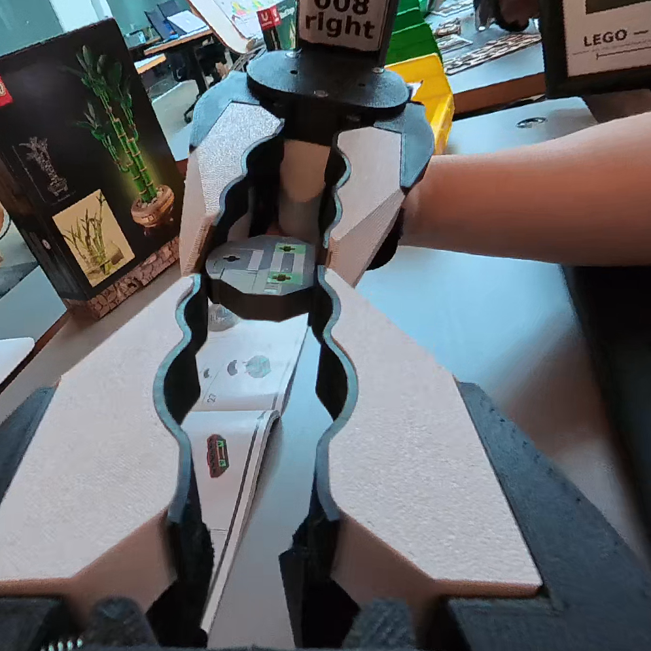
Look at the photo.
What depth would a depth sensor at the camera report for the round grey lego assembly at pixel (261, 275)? 5.7in
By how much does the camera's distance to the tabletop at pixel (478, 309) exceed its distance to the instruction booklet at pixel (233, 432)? 2.6in
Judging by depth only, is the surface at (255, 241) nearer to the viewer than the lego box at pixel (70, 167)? Yep
